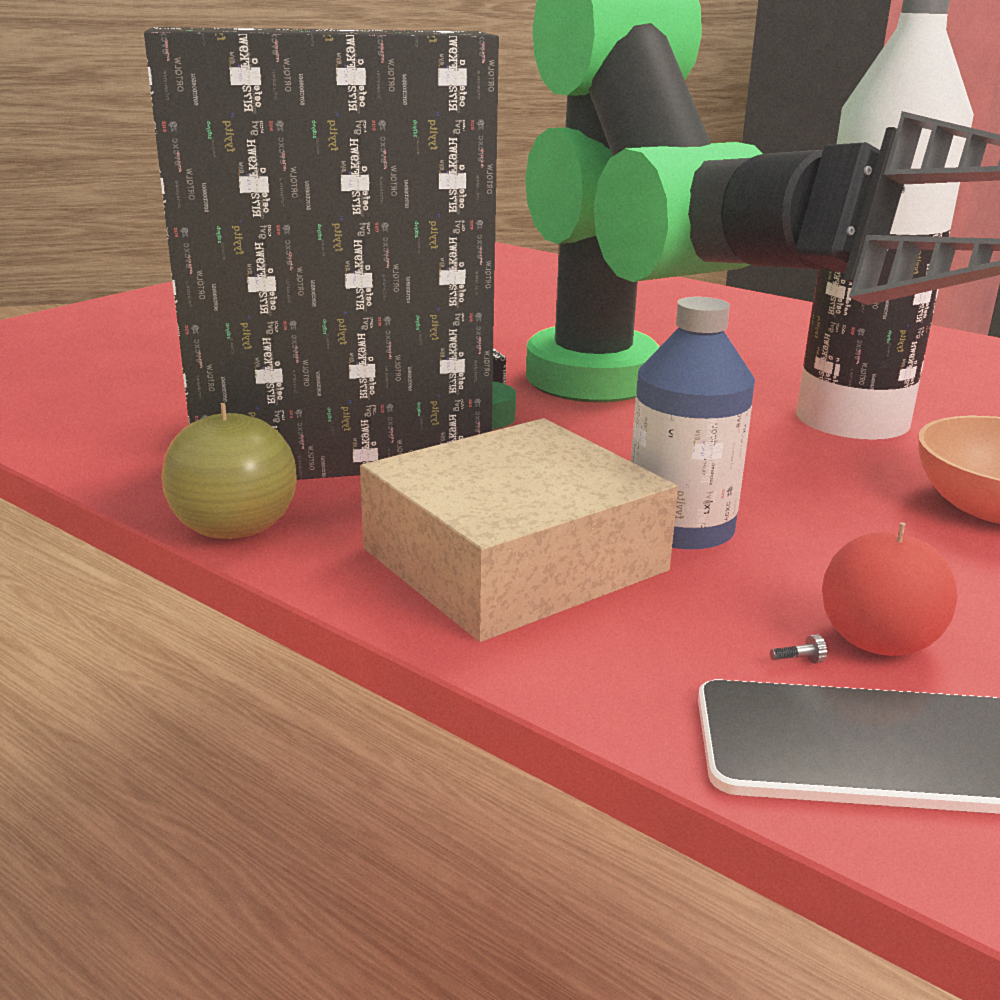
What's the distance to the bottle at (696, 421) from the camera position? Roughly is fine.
61 cm

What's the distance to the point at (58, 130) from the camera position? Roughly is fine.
320 cm

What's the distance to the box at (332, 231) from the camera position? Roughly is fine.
66 cm

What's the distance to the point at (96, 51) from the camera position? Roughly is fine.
314 cm

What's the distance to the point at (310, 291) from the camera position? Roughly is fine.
67 cm

